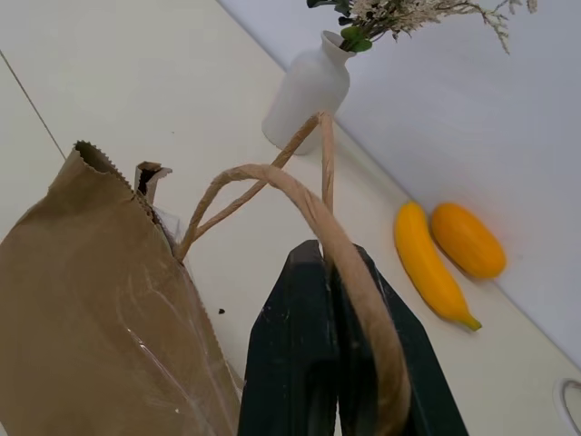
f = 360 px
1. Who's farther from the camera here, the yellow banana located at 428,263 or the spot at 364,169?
The spot at 364,169
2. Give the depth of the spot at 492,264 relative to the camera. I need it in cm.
45.4 centimetres
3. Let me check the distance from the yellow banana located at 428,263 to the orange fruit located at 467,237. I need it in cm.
9.4 centimetres
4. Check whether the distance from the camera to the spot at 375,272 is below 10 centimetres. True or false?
True
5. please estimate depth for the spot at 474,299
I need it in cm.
45.2 centimetres
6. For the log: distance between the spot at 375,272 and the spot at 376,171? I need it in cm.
50.6 centimetres
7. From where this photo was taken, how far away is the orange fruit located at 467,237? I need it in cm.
46.0 centimetres
